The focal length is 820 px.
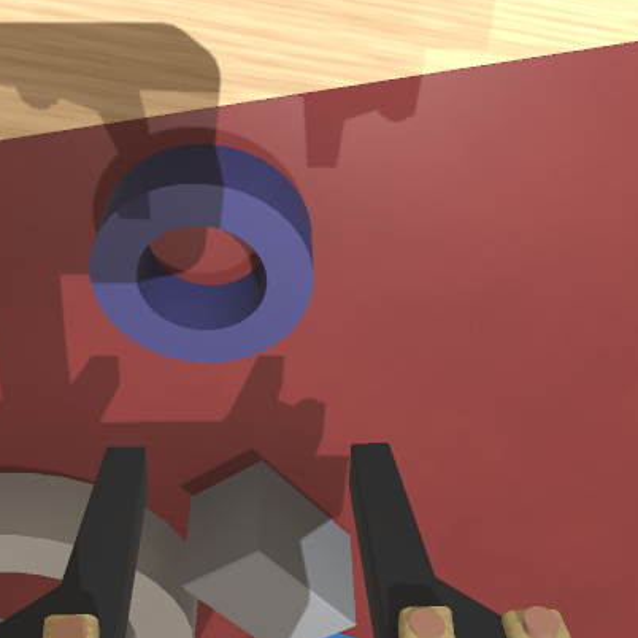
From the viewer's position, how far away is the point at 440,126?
0.641ft

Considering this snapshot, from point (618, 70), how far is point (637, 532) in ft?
0.583

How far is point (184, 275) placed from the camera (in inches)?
8.73

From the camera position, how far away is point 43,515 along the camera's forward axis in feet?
0.859

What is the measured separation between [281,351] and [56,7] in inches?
4.42

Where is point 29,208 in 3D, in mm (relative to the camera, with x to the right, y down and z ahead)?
(-75, -28, 207)

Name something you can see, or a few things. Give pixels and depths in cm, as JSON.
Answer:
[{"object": "block", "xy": [269, 561], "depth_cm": 24.7}]

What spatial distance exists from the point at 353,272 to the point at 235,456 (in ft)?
0.270

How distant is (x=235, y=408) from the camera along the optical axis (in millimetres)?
255

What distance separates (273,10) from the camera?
176 mm

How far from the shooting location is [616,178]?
20.6cm

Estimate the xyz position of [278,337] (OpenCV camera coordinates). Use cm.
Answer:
(-1.1, 0.5, 21.2)

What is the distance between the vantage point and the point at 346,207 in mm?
209

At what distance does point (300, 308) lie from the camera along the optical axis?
0.206 metres
